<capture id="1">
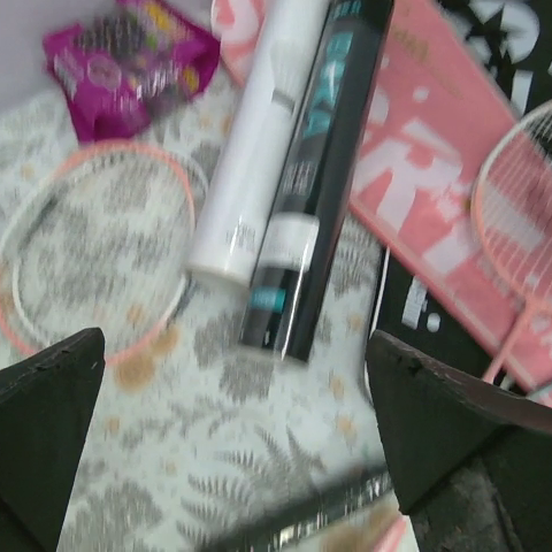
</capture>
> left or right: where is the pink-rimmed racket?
left
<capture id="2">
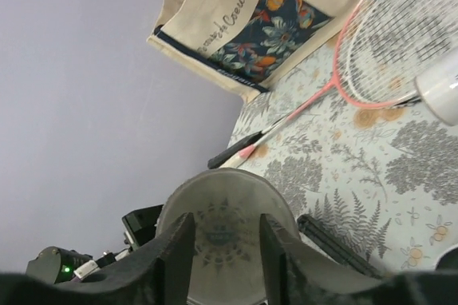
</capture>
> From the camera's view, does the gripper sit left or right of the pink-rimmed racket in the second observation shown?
left
